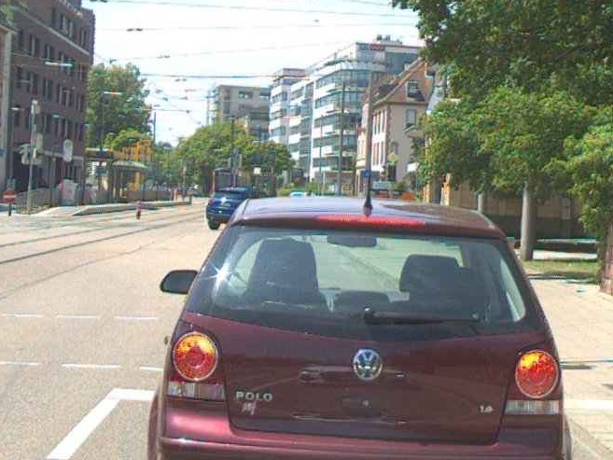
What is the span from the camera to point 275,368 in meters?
5.40

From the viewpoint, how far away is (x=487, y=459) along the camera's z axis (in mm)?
5329

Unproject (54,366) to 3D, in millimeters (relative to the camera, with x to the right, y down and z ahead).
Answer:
(-2077, 1068, 12519)

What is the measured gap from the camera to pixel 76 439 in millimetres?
8921

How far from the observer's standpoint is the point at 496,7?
86.3 ft

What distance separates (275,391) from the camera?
17.7ft

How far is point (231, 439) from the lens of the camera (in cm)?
534

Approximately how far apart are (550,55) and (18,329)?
56.3ft

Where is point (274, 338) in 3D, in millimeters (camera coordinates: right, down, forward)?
(-111, 368, 5390)

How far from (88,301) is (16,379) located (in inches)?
326

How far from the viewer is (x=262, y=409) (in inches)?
214

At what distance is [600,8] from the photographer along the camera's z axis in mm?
28478

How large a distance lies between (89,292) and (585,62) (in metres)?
15.7

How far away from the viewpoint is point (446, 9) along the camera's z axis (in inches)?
1121

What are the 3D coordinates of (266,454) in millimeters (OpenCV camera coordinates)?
(-141, 750, 5300)
